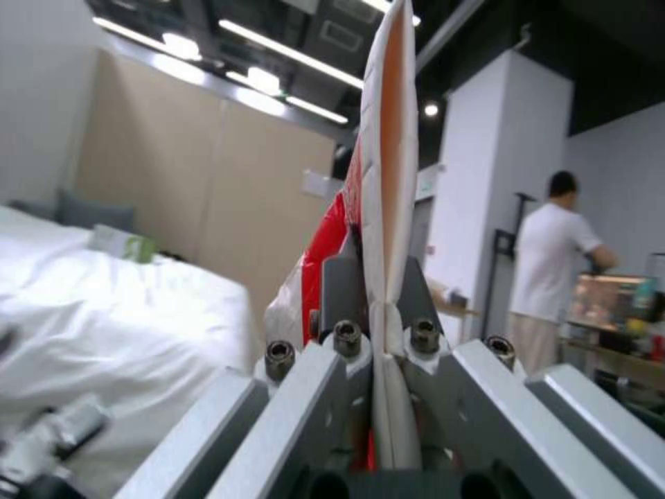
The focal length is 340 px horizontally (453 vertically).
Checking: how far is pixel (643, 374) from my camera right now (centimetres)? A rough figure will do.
235
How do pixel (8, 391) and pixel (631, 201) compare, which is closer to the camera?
pixel (8, 391)
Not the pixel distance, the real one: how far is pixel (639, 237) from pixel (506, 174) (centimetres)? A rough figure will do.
142
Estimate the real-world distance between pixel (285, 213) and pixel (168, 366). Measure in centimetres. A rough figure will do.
356
